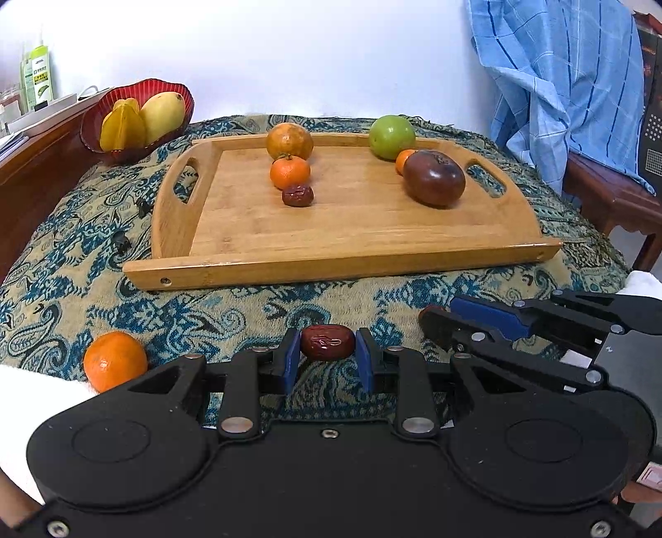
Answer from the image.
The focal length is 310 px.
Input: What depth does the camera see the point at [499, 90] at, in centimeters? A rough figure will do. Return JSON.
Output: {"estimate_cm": 65}
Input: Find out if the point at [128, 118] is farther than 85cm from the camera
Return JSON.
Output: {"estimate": false}
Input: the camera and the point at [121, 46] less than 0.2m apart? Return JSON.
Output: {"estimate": false}
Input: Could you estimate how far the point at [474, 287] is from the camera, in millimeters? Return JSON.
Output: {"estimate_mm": 229}
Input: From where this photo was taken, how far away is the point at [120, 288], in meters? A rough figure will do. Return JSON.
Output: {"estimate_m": 0.21}
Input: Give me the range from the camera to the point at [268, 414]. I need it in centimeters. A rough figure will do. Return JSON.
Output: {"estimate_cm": 16}
